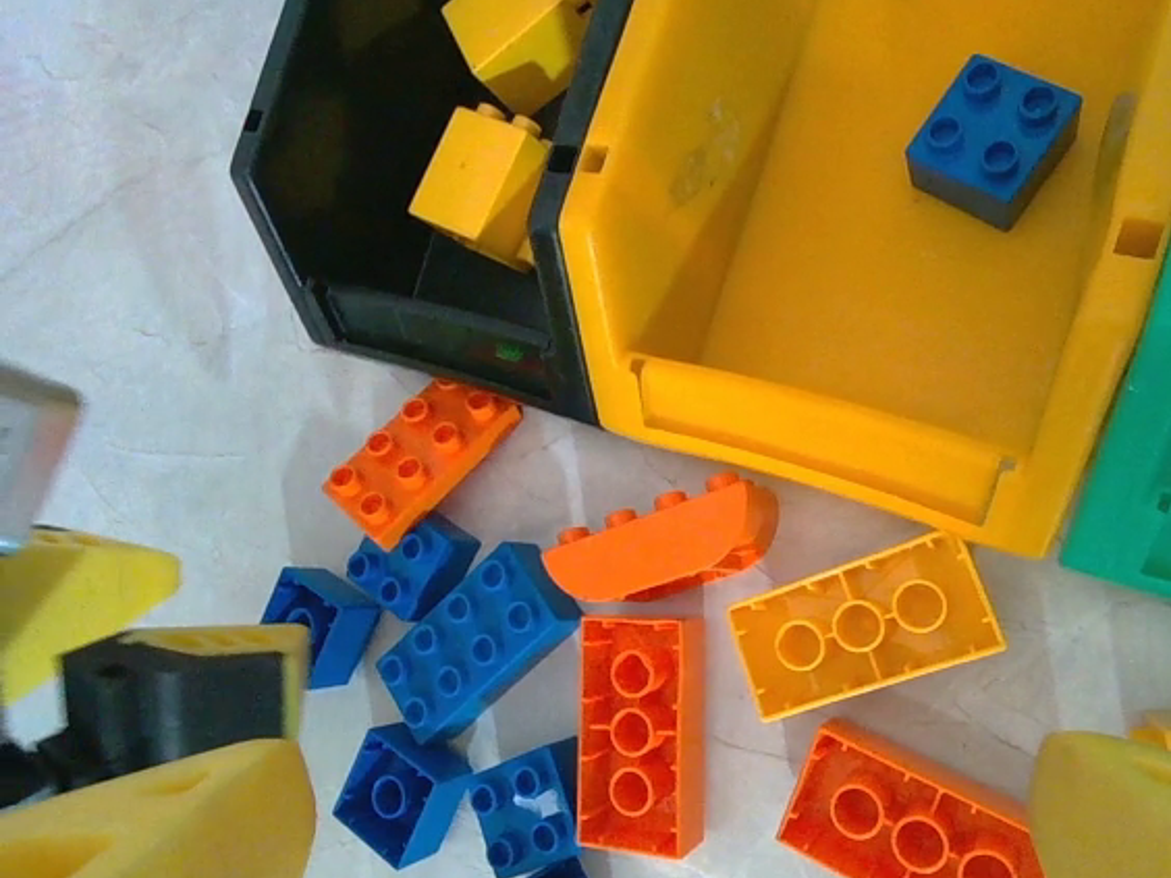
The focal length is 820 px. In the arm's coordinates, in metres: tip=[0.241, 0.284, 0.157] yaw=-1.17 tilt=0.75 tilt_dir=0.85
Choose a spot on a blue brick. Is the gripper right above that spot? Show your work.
Blue brick: at (1003, 125)
Going straight down, the gripper lands at: (852, 699)
Error right in the image: about 0.048 m
Error up in the image: about 0.144 m
Image right, in the arm's axes = (cos(yaw), sin(yaw)) = (cos(-1.17), sin(-1.17)) = (0.390, -0.921)
Image up, in the arm's axes = (-sin(yaw), cos(yaw)) = (0.921, 0.390)
Move = error right * image right + error up * image up = 0.048 * (0.390, -0.921) + 0.144 * (0.921, 0.390) = (0.151, 0.012) m
Goal = tip + move = (0.241, 0.284) + (0.151, 0.012) = (0.392, 0.296) m
Distance to move = sqrt(0.151^2 + 0.012^2) = 0.151 m
Lined up (within 0.02 m)? 0.151 >= 0.02, so no
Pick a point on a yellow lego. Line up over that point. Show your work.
Yellow lego: at (883, 619)
Going straight down, the gripper lands at: (852, 699)
Error right in the image: about 0.008 m
Error up in the image: about 0.019 m
Image right, in the arm's axes = (cos(yaw), sin(yaw)) = (cos(-1.17), sin(-1.17)) = (0.390, -0.921)
Image up, in the arm's axes = (-sin(yaw), cos(yaw)) = (0.921, 0.390)
Move = error right * image right + error up * image up = 0.008 * (0.390, -0.921) + 0.019 * (0.921, 0.390) = (0.021, 0.000) m
Goal = tip + move = (0.241, 0.284) + (0.021, 0.000) = (0.262, 0.284) m
Distance to move = sqrt(0.021^2 + 0.000^2) = 0.021 m
Lined up already (within 0.02 m)? 0.021 >= 0.02, so no
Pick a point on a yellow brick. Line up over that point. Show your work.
Yellow brick: at (513, 21)
Going straight down, the gripper lands at: (852, 699)
Error right in the image: about -0.091 m
Error up in the image: about 0.210 m
Image right, in the arm's axes = (cos(yaw), sin(yaw)) = (cos(-1.17), sin(-1.17)) = (0.390, -0.921)
Image up, in the arm's axes = (-sin(yaw), cos(yaw)) = (0.921, 0.390)
Move = error right * image right + error up * image up = -0.091 * (0.390, -0.921) + 0.210 * (0.921, 0.390) = (0.158, 0.166) m
Goal = tip + move = (0.241, 0.284) + (0.158, 0.166) = (0.399, 0.450) m
Distance to move = sqrt(0.158^2 + 0.166^2) = 0.229 m
Lined up already (within 0.02 m)? 0.229 >= 0.02, so no
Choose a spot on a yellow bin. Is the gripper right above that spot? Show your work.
Yellow bin: at (792, 314)
Going straight down, the gripper lands at: (852, 699)
Error right in the image: about -0.014 m
Error up in the image: about 0.110 m
Image right, in the arm's axes = (cos(yaw), sin(yaw)) = (cos(-1.17), sin(-1.17)) = (0.390, -0.921)
Image up, in the arm's axes = (-sin(yaw), cos(yaw)) = (0.921, 0.390)
Move = error right * image right + error up * image up = -0.014 * (0.390, -0.921) + 0.110 * (0.921, 0.390) = (0.096, 0.056) m
Goal = tip + move = (0.241, 0.284) + (0.096, 0.056) = (0.337, 0.340) m
Distance to move = sqrt(0.096^2 + 0.056^2) = 0.111 m
Lined up (within 0.02 m)? 0.111 >= 0.02, so no
